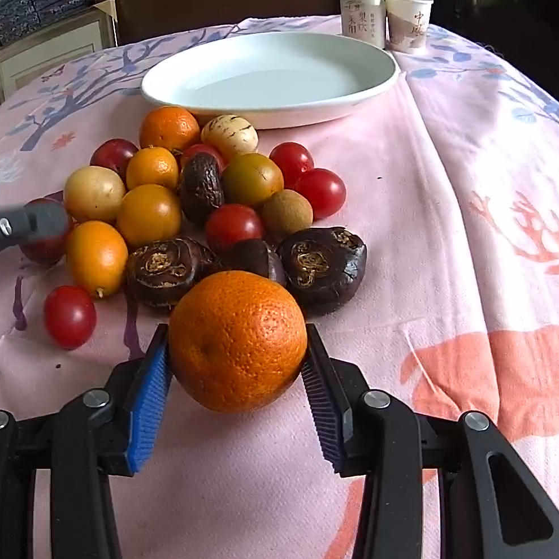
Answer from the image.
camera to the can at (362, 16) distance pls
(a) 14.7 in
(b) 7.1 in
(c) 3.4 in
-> a
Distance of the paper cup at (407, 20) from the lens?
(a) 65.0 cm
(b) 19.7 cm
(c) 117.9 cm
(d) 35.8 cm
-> d
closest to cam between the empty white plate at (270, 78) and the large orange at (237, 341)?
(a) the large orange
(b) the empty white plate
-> a
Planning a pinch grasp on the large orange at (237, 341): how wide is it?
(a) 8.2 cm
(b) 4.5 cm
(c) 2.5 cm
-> b
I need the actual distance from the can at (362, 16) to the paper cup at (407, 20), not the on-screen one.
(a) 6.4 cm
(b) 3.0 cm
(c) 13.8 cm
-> a
